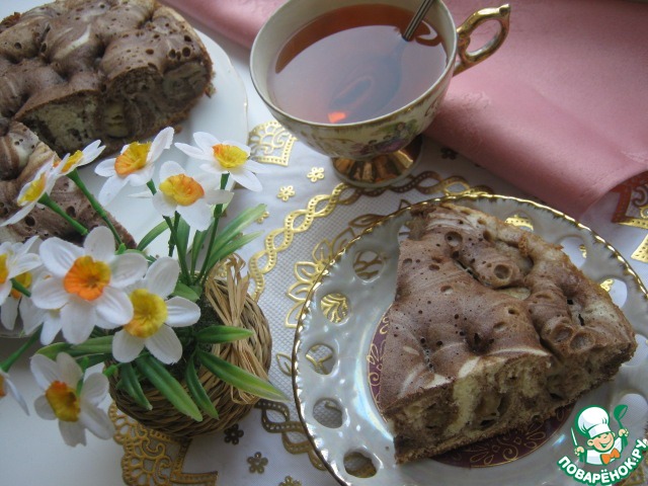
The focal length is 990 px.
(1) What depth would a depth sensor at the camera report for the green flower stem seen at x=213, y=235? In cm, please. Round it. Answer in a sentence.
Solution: The green flower stem seen at x=213, y=235 is at a depth of 44 cm.
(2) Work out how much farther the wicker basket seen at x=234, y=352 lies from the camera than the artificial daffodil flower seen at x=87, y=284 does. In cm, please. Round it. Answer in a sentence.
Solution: The range offset of the wicker basket seen at x=234, y=352 beyond the artificial daffodil flower seen at x=87, y=284 is 9 cm.
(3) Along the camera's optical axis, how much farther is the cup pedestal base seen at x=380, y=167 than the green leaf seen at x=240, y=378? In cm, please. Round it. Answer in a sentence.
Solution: From the viewpoint, the cup pedestal base seen at x=380, y=167 is farther than the green leaf seen at x=240, y=378 by approximately 15 cm.
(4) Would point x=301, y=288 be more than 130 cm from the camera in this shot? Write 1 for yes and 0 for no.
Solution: 0
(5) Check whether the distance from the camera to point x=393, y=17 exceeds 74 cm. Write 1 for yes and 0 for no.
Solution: 0
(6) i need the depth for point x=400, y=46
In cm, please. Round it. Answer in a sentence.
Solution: The depth at point x=400, y=46 is 56 cm.
